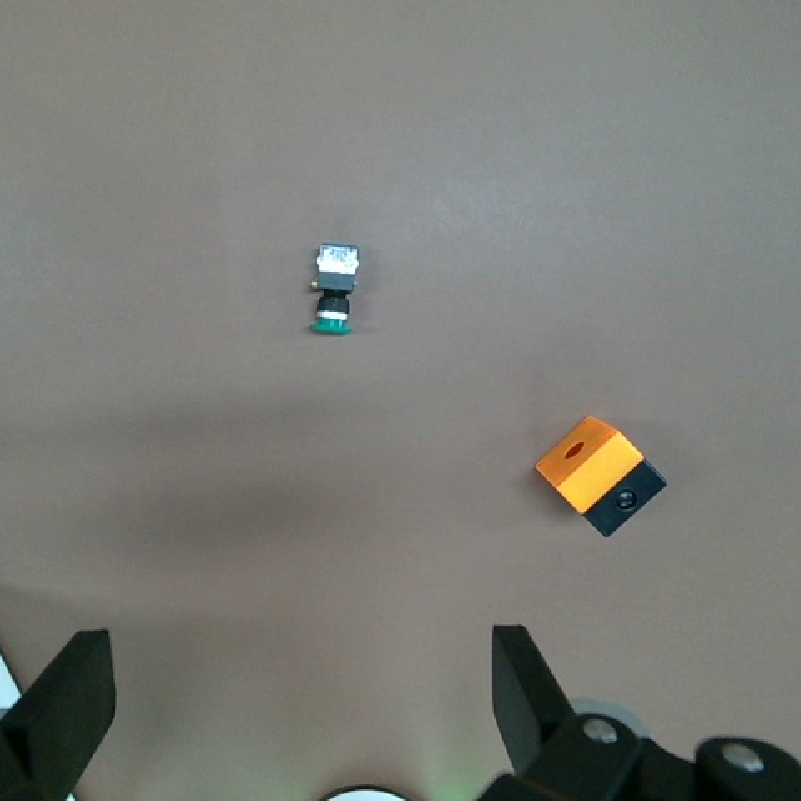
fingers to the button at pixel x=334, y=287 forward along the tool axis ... 42.6 centimetres.
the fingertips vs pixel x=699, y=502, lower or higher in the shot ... Lower.
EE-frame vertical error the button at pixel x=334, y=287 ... Up 11.4 centimetres.
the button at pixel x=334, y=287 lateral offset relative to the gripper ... Right 0.4 centimetres.
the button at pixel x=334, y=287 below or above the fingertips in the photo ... Above.
